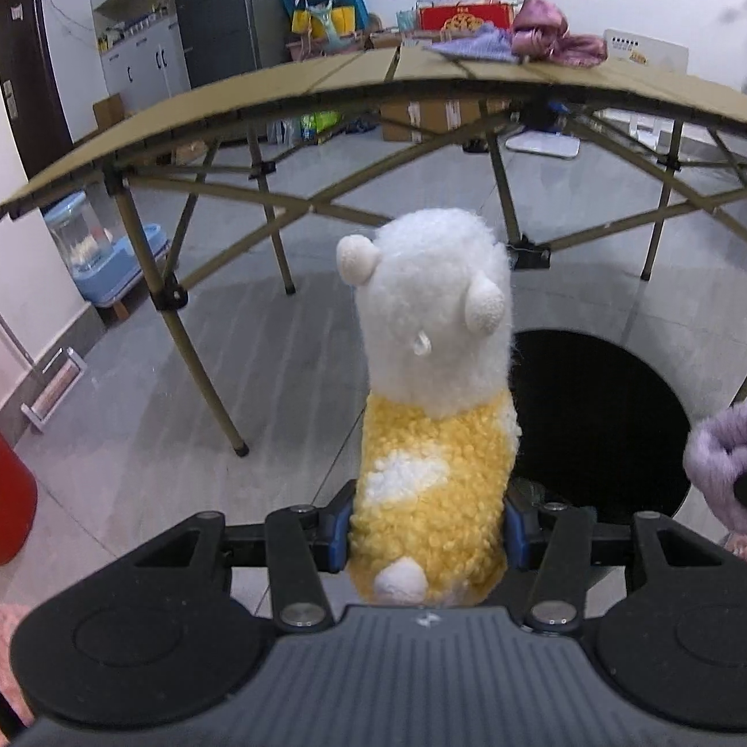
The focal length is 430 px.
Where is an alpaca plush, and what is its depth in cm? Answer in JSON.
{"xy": [433, 403], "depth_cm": 12.8}
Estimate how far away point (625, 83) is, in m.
0.279
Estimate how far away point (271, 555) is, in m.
0.078
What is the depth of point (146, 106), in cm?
214.3
